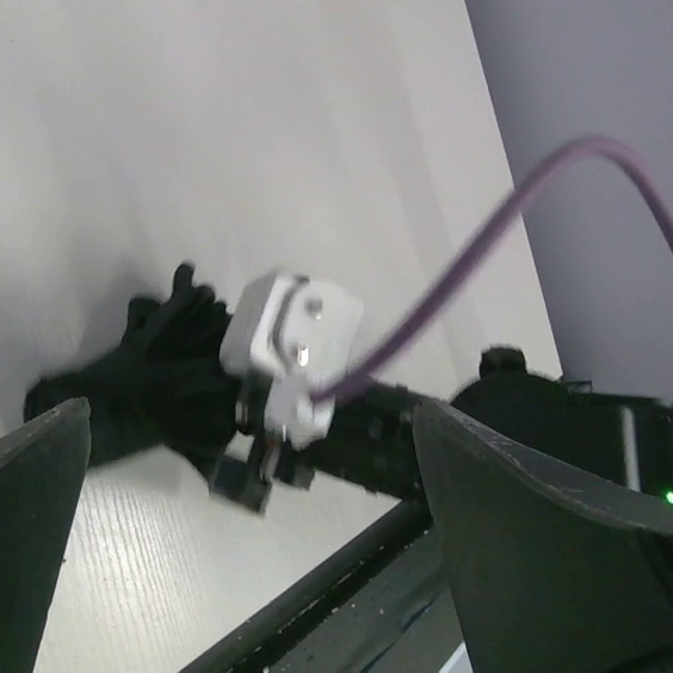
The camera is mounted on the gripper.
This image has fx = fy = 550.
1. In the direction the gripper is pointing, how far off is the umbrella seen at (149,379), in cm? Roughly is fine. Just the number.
8
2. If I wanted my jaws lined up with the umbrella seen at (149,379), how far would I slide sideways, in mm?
left 54
